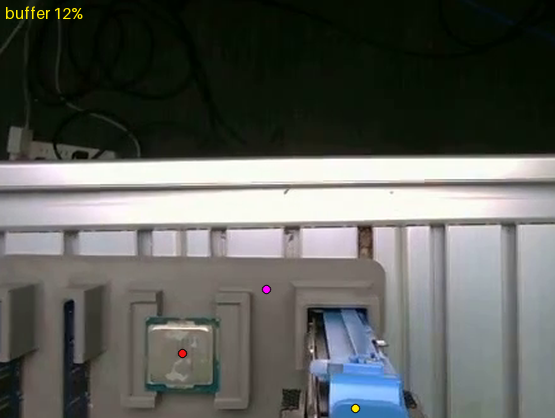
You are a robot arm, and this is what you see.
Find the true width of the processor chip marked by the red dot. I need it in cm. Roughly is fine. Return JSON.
{"result_cm": 4}
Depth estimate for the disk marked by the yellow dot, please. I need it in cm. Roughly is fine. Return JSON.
{"result_cm": 12}
